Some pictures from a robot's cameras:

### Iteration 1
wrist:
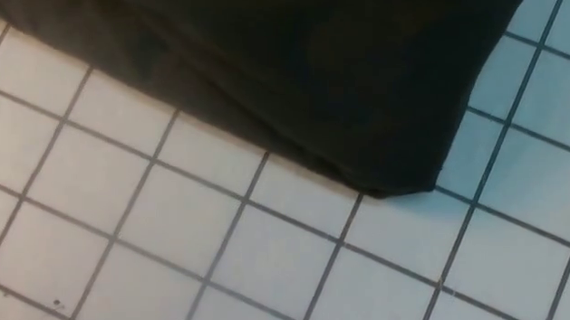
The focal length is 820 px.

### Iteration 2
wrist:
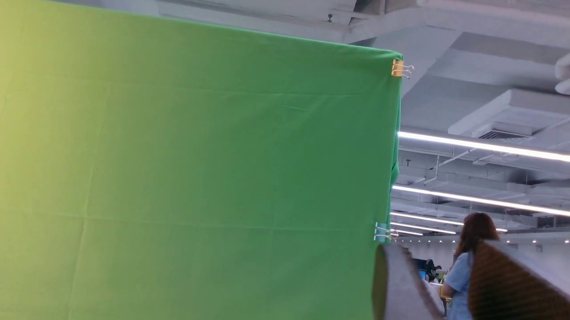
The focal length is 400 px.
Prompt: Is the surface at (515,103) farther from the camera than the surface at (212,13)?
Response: Yep.

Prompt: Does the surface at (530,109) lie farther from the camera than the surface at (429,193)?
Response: Nope.

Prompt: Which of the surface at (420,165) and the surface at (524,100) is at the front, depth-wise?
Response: Between the surface at (524,100) and the surface at (420,165), the nearer to the camera turns out to be the surface at (524,100).

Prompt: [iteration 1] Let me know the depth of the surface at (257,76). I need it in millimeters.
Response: The camera sees the surface at (257,76) at a depth of 339mm.

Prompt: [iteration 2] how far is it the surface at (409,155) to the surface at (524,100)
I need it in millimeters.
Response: In the real scene, the surface at (409,155) and the surface at (524,100) are separated by 1376mm, point to point.

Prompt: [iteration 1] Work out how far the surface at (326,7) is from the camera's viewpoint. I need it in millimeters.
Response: The camera sees the surface at (326,7) at a depth of 330mm.

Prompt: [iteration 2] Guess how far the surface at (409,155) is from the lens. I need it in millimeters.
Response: Along the camera's viewing axis, the surface at (409,155) is 4095mm out.

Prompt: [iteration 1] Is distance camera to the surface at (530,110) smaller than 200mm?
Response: Nope.

